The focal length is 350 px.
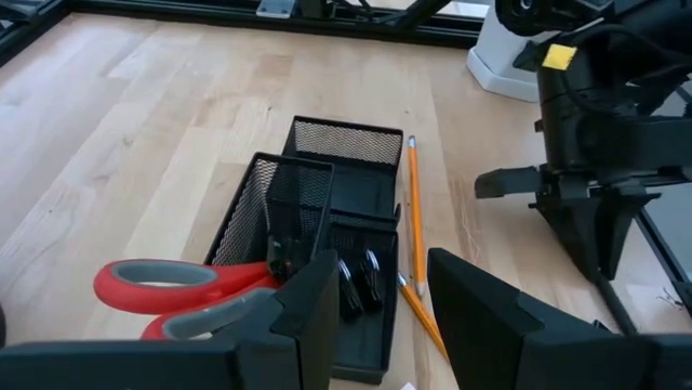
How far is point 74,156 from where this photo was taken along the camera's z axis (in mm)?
339

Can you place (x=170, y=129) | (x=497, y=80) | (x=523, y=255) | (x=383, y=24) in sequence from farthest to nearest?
(x=383, y=24)
(x=497, y=80)
(x=170, y=129)
(x=523, y=255)

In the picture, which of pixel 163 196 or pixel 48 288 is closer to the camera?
pixel 48 288

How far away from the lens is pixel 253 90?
42.7 centimetres

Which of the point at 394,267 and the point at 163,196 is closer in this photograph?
the point at 394,267

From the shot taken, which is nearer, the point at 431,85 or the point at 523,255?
the point at 523,255

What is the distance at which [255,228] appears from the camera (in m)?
0.23

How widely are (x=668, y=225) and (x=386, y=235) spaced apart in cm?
29.4

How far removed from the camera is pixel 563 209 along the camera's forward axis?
297 mm

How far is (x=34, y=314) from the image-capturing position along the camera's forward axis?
24.4cm

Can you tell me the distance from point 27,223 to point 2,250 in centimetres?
2.6

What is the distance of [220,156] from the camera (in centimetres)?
35.4

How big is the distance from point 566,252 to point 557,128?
11.2 centimetres

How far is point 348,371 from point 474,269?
167mm

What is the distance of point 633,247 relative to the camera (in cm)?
32.0

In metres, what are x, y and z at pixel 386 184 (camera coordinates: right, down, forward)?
(0.037, -0.013, 0.343)

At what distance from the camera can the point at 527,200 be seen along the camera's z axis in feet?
1.14

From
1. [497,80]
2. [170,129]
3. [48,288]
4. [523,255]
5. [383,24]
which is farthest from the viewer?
[383,24]

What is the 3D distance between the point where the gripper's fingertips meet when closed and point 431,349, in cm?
17.4

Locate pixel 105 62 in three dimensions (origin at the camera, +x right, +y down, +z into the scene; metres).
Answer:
(-0.310, -0.173, 0.441)

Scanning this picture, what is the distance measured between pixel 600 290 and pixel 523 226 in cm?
7.8

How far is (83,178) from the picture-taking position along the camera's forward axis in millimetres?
323

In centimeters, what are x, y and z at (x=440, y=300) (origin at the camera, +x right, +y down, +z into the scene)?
(2.5, 2.7, 9.4)

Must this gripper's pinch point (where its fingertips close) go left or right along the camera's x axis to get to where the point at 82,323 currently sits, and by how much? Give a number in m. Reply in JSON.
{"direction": "left", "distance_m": 0.197}

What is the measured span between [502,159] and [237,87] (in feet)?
1.06

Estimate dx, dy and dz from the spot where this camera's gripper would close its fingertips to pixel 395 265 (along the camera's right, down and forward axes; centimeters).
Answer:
(2.6, 3.4, 16.4)

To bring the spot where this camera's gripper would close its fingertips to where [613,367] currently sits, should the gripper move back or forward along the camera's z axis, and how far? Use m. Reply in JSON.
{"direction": "back", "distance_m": 0.069}
